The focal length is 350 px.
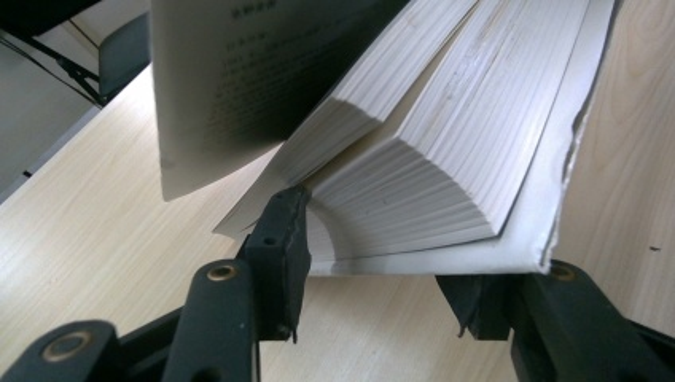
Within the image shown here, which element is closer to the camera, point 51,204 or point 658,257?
point 658,257

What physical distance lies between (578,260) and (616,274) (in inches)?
0.70

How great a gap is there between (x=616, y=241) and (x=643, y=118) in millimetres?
92

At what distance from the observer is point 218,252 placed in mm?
269

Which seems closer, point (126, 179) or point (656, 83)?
point (656, 83)

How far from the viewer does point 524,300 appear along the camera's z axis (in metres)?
0.067

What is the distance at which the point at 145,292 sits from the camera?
0.270 m

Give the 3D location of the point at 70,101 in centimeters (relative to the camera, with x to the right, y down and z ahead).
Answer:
(-92.9, -31.5, 119.3)

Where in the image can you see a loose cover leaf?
(223,88)

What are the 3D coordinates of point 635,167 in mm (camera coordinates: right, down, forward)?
(181, -14, 208)

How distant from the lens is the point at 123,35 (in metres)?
1.084

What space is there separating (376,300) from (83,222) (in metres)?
0.302

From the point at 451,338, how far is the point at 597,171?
0.139 metres

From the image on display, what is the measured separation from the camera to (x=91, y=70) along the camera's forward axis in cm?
108.2

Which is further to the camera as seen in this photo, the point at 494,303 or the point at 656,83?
the point at 656,83

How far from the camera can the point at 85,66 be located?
1103 mm

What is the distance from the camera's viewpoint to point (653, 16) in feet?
0.861

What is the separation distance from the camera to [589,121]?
0.233 meters
